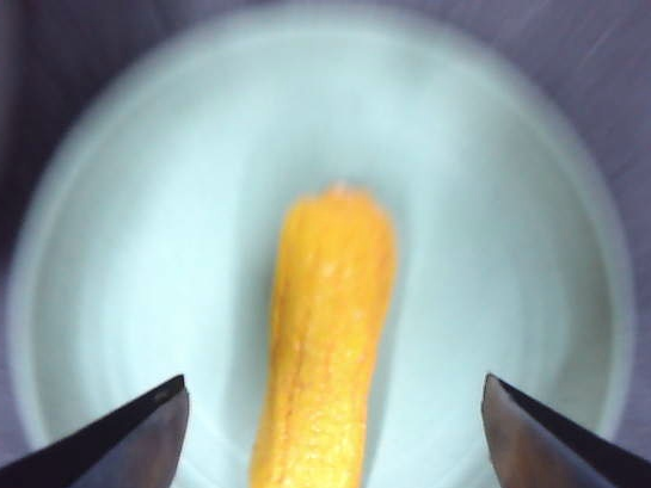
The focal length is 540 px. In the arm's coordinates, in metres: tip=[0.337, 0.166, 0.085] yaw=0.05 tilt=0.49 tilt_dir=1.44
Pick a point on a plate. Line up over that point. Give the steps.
Plate: at (271, 104)
Where the gripper would land: (326, 380)
Gap right in the image ≈ -0.020 m
Gap up in the image ≈ 0.094 m
Image right, in the arm's axes = (cos(yaw), sin(yaw)) = (cos(0.05), sin(0.05)) = (0.999, 0.050)
Image up, in the arm's axes = (-sin(yaw), cos(yaw)) = (-0.050, 0.999)
Move = gap right × image right + gap up × image up = -0.020 × (0.999, 0.050) + 0.094 × (-0.050, 0.999) = (-0.025, 0.093) m
Target = tip + move = (0.337, 0.166) + (-0.025, 0.093) = (0.312, 0.259) m
Length of the move = √((-0.025)² + 0.093²) = 0.096 m
Lined up already (within 0.02 m)? 0.096 ≥ 0.02, so no
